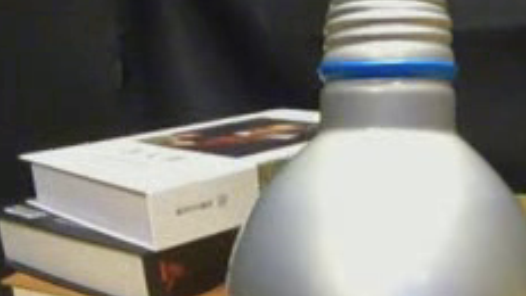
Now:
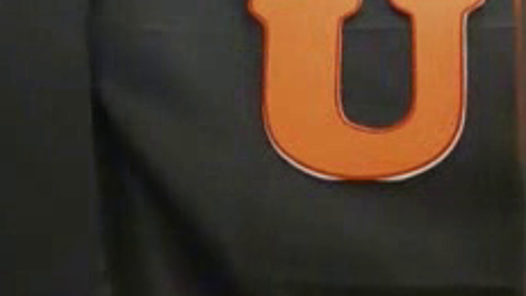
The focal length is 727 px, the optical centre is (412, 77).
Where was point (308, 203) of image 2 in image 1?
out of view
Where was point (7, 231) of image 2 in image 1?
[8, 1]
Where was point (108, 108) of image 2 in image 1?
out of view
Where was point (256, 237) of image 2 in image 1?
out of view
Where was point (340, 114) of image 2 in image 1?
out of view
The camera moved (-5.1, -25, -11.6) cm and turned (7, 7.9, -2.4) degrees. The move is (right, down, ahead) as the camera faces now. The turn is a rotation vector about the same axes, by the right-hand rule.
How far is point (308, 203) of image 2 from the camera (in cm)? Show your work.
Same point in image 1: out of view, so can't triangulate
Depth by eye ≈ 89.0 cm
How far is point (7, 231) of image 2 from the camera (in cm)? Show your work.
Same point in image 1: (8, 1)
Lens distortion: too large to triangulate
Depth by eye ≈ 78.9 cm
